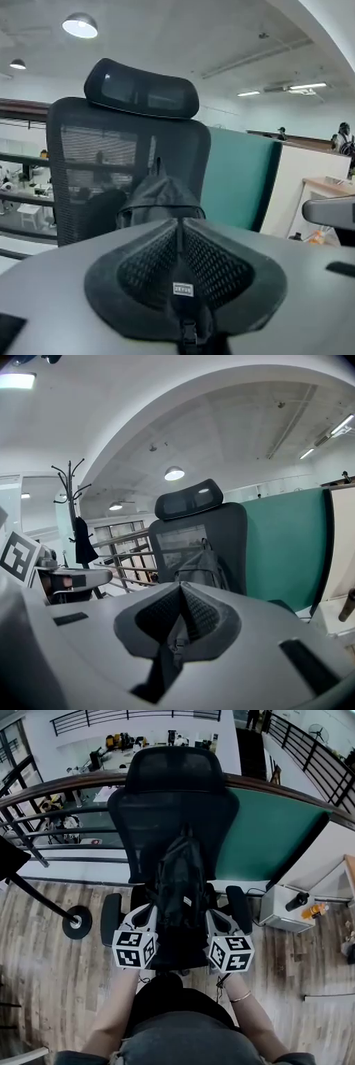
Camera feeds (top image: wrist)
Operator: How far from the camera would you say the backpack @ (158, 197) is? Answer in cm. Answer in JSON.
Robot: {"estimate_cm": 38.8}
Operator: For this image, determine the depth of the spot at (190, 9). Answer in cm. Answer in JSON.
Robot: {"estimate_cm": 210.1}
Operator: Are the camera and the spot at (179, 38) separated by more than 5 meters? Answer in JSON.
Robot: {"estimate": false}
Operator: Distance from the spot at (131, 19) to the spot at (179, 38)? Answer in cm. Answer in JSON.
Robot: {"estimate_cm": 131.9}
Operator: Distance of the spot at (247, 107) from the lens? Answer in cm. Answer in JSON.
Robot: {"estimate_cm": 637.5}
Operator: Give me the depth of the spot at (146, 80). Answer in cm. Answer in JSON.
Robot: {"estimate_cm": 45.4}
